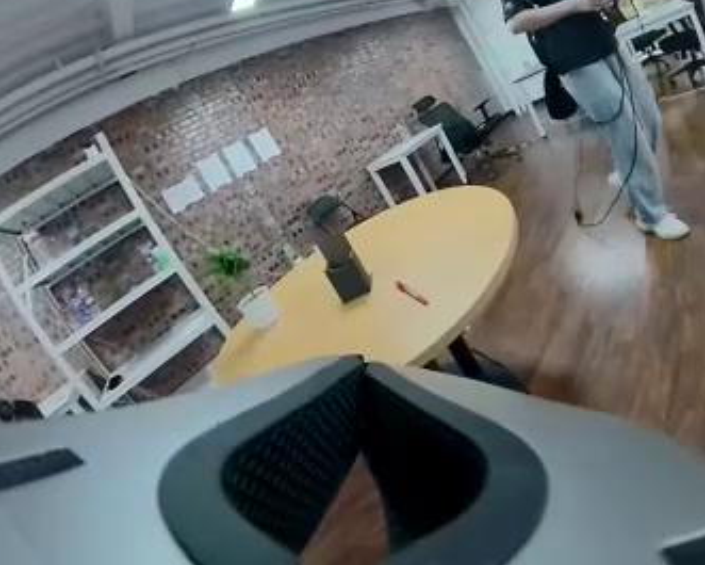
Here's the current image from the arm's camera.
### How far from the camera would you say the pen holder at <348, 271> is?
roughly 78cm

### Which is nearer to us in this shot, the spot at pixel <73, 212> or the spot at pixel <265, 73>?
the spot at pixel <73, 212>

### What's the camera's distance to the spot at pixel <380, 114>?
roughly 332cm

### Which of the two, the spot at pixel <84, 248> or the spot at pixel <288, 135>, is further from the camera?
the spot at pixel <288, 135>

